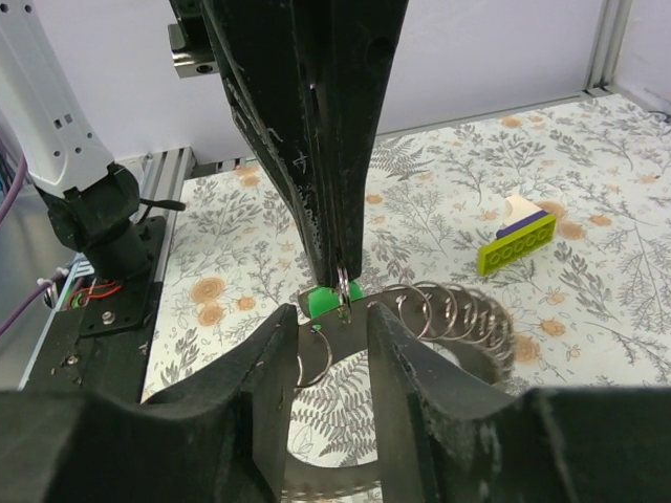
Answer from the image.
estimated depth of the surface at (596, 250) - 48 centimeters
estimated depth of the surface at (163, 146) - 78 centimeters
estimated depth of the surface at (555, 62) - 78 centimeters
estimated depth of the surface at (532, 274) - 46 centimeters
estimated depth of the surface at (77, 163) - 43 centimeters
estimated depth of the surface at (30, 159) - 42 centimeters
